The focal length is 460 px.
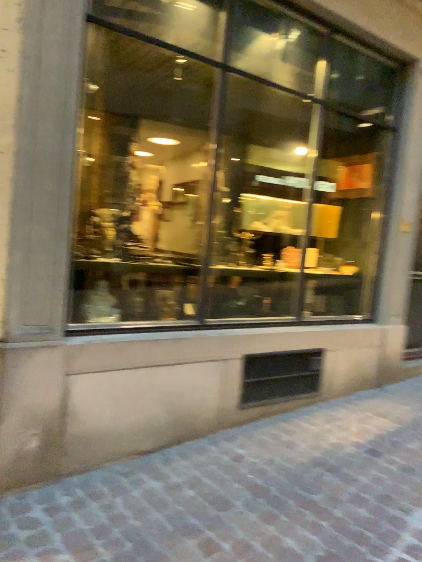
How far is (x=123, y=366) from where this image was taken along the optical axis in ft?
7.39

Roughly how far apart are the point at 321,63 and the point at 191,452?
9.40 feet

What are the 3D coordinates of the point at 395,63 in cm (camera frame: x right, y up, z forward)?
(134, 152, 335)

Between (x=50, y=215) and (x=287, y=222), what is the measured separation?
5.98ft

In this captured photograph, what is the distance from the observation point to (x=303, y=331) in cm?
289

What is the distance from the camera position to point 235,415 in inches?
105

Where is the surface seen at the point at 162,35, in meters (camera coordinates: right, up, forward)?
(-0.23, 1.15, 2.23)

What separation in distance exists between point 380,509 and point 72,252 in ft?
5.78

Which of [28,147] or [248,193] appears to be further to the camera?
[248,193]

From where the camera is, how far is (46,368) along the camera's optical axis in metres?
2.04

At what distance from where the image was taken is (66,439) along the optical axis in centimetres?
212

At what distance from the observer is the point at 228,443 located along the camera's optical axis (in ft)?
8.38

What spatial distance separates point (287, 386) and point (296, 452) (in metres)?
0.46

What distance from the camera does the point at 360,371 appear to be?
3229 millimetres

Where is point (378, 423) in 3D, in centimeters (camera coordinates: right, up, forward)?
(104, -92, 287)

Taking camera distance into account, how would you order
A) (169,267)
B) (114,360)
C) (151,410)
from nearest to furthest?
1. (114,360)
2. (151,410)
3. (169,267)

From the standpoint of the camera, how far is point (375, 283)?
3.73m

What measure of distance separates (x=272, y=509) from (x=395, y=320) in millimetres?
2056

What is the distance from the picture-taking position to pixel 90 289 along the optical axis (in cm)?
222

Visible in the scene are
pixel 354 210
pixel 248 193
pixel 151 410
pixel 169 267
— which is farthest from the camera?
pixel 354 210

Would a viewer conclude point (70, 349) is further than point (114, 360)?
No

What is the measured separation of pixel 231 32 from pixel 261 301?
1.68m
